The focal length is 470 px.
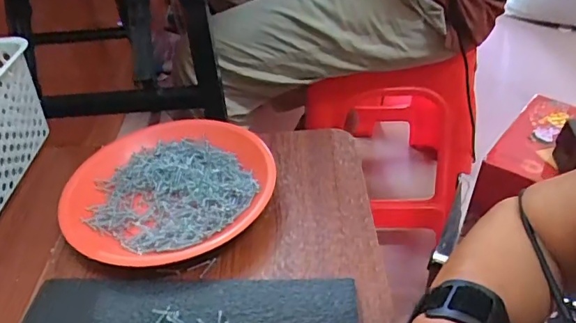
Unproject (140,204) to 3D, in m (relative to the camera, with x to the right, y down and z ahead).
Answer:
(-0.141, 0.041, 0.445)

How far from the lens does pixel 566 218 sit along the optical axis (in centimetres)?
28.7

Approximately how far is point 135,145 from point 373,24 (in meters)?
0.37

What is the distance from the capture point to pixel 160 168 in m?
0.47

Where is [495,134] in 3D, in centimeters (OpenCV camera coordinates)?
(94.4, -12.2, 212.7)

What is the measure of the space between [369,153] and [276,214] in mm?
915

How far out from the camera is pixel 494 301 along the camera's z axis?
0.823ft

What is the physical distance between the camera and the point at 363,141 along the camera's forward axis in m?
1.28

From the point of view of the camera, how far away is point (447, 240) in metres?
0.67

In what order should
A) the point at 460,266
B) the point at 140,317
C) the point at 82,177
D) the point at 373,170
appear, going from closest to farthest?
the point at 460,266 < the point at 140,317 < the point at 82,177 < the point at 373,170

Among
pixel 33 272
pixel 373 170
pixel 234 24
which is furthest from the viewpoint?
pixel 373 170

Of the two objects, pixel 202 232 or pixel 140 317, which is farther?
pixel 202 232

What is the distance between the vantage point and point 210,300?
14.02 inches

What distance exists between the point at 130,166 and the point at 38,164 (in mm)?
118

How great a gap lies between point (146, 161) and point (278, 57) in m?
0.35

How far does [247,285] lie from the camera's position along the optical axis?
0.36m

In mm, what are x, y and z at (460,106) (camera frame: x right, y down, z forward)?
(324, -104, 877)

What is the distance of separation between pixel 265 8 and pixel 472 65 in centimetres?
39.3

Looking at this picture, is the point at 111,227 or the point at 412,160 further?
the point at 412,160

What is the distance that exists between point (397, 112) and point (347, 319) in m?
0.91

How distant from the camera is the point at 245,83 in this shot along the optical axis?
2.623 feet

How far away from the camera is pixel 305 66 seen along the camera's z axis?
2.480 feet

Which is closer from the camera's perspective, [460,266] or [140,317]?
[460,266]
